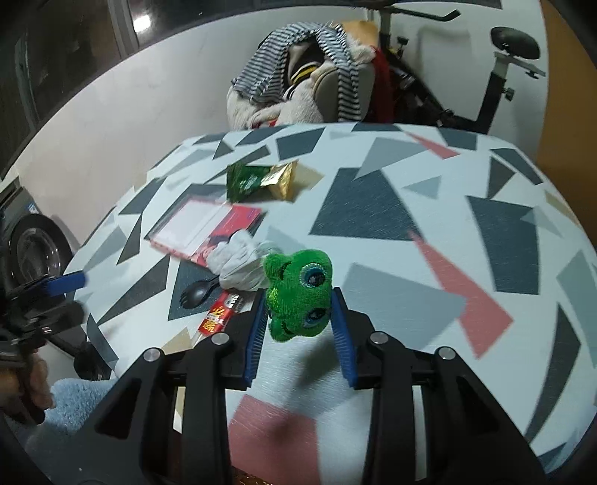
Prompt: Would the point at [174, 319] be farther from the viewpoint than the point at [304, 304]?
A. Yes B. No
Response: A.

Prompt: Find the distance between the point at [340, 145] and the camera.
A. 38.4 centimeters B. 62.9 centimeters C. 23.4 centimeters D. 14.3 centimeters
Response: A.

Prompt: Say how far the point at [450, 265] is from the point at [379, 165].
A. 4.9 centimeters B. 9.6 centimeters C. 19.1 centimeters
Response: C.

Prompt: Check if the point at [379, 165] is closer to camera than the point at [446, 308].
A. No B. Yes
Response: A.

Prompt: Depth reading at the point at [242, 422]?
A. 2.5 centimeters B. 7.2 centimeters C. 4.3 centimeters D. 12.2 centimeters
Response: D.

